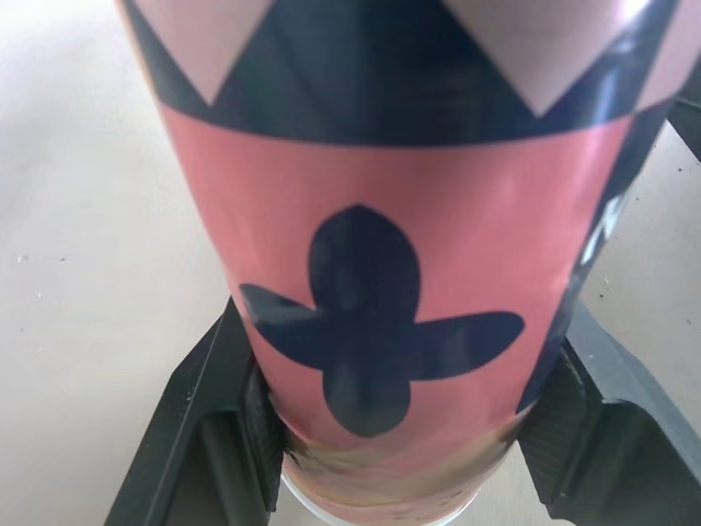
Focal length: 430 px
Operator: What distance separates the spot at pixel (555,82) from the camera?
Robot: 4.3 centimeters
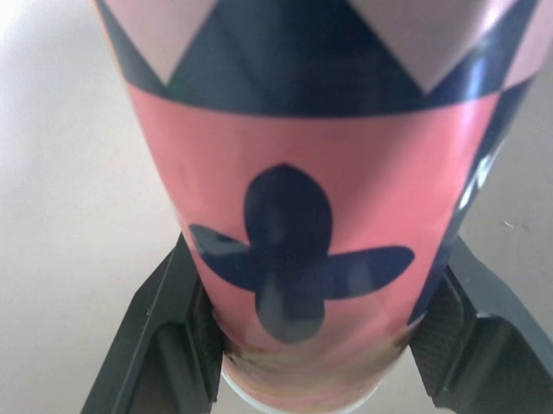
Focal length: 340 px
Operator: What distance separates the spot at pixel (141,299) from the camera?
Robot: 6.3 centimeters
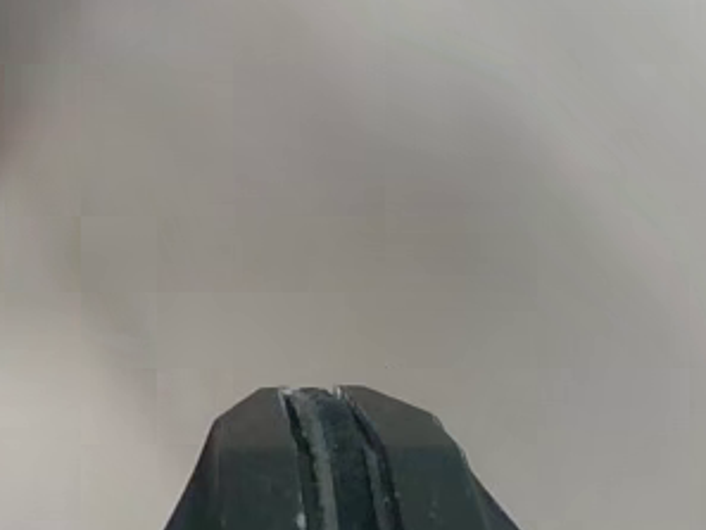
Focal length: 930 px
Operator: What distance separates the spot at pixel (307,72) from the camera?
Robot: 19.5 centimeters
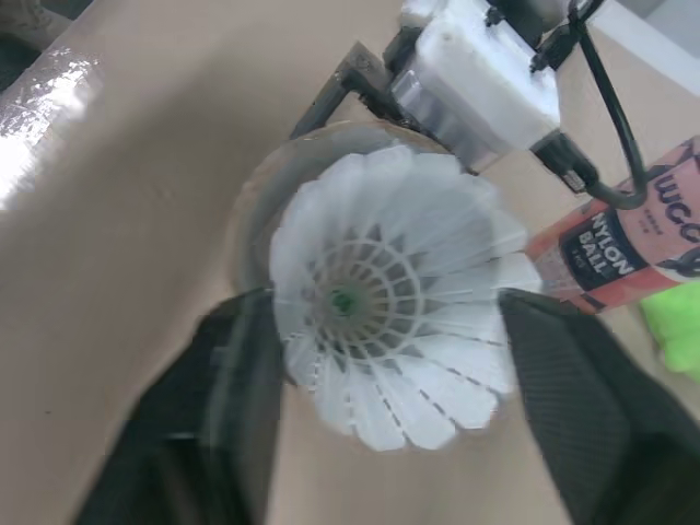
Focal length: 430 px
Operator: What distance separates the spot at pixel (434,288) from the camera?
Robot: 12.7 centimeters
